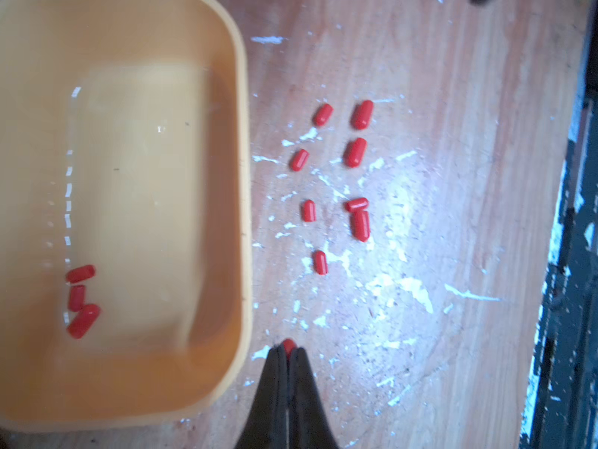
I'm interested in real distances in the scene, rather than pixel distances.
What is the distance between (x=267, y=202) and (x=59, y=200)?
0.540 feet

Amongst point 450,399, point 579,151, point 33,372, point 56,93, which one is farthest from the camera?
point 579,151

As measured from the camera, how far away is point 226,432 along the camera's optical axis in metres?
0.202

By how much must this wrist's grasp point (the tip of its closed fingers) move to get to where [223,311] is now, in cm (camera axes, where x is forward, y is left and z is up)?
(10.7, 5.6, -1.8)

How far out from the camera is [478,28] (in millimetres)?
247

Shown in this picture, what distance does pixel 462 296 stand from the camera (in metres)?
0.231

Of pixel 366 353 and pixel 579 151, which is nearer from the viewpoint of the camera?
pixel 366 353

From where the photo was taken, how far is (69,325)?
0.185 meters

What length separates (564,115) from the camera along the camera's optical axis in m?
0.253

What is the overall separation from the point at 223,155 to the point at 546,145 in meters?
0.298

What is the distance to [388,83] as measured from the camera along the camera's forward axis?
9.15 inches

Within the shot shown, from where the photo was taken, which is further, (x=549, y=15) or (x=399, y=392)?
(x=549, y=15)

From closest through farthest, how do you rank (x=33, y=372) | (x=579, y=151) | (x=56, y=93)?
(x=33, y=372) → (x=56, y=93) → (x=579, y=151)

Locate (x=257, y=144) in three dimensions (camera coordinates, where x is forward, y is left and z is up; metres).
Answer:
(0.215, 0.037, 0.065)

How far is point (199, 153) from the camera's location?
20.7cm

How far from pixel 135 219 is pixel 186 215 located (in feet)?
0.136

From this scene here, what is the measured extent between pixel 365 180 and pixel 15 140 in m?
0.263

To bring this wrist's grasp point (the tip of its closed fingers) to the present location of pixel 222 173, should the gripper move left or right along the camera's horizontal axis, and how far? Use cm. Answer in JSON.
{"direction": "left", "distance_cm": 6.0}

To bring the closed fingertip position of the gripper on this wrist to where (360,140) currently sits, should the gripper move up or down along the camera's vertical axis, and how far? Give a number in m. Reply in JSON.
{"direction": "up", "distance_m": 0.116}

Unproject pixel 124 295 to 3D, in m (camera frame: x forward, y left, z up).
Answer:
(0.195, 0.141, -0.053)

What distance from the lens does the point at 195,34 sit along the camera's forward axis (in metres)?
0.188

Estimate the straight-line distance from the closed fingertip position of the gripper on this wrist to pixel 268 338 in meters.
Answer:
0.121

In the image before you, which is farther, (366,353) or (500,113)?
(500,113)

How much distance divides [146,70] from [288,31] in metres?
0.129

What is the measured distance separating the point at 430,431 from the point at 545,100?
0.301 metres

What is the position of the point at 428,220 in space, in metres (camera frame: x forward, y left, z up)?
(0.230, -0.114, 0.004)

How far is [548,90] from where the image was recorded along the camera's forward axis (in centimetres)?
25.2
